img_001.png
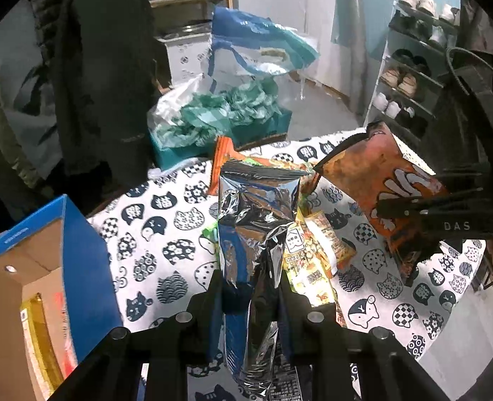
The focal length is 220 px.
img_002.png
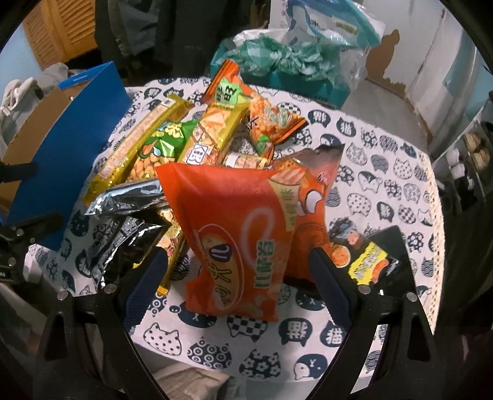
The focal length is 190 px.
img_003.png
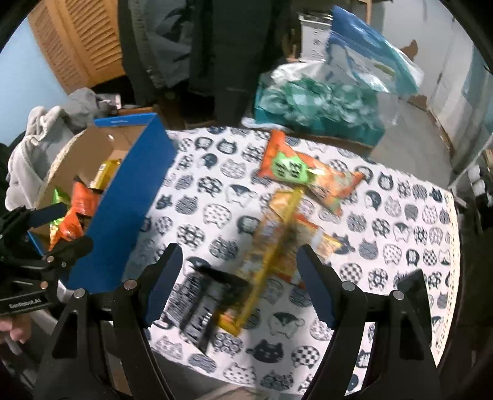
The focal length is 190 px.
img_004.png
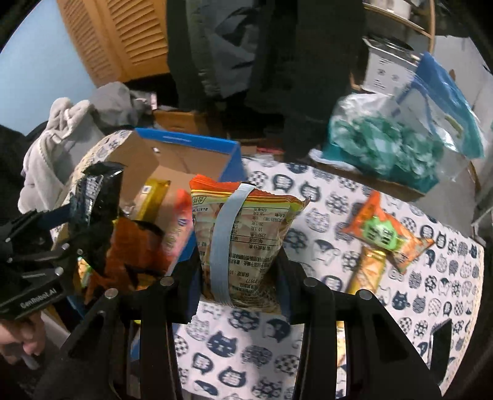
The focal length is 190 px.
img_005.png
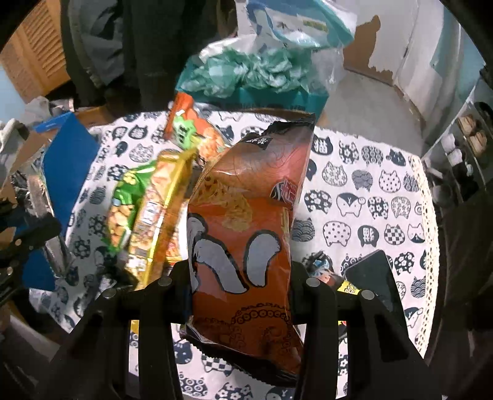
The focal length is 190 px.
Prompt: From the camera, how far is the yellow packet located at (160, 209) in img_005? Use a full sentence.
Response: The distance between the camera and the yellow packet located at (160, 209) in img_005 comes out to 179 millimetres.

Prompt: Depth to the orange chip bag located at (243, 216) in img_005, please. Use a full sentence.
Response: In camera coordinates, the orange chip bag located at (243, 216) in img_005 has a depth of 84 millimetres.

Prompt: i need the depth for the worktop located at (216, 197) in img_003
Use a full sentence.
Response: The camera depth at the worktop located at (216, 197) in img_003 is 304 millimetres.

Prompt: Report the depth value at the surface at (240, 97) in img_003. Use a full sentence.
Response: Measured from the camera, the surface at (240, 97) in img_003 is 398 millimetres away.

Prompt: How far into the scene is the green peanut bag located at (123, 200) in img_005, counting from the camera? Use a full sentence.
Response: The depth of the green peanut bag located at (123, 200) in img_005 is 193 millimetres.

